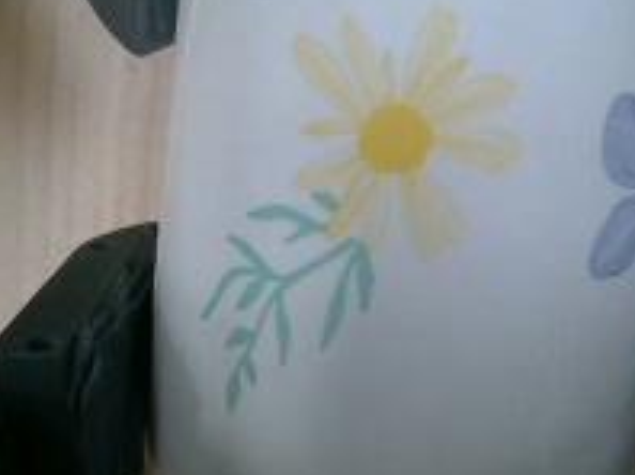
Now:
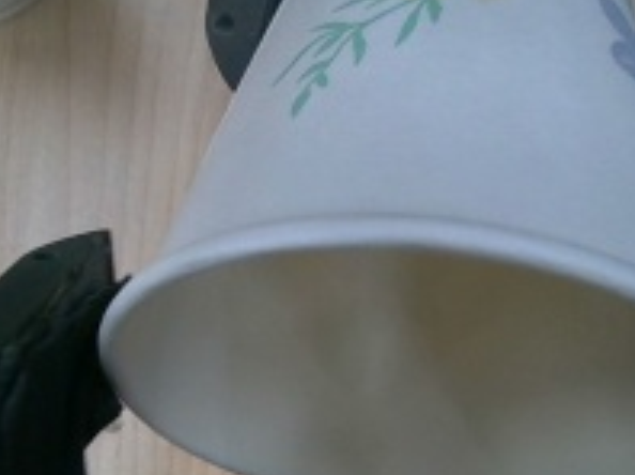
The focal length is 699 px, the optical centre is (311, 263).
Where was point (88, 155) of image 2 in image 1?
[3, 180]
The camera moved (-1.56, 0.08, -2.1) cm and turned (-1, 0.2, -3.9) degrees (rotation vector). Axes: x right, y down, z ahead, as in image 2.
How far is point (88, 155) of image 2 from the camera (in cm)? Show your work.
Same point in image 1: (3, 180)
Lens distortion: small
Without the rotation = (3, 180) rotated by (1, -0.2, 3.9) degrees = (6, 147)
Shift in x = 6 − 88 = -82 px
Pixels from centre = 6 − 311 = -305 px
Depth = (focal length × move right − pixels from centre × move ahead) / shift = (699 × (-1.56) − (-305) × (-2.1)) / (-82) = (-1090.44 − 640.5) / (-82) = -1730.94 / (-82) = 21.1 cm
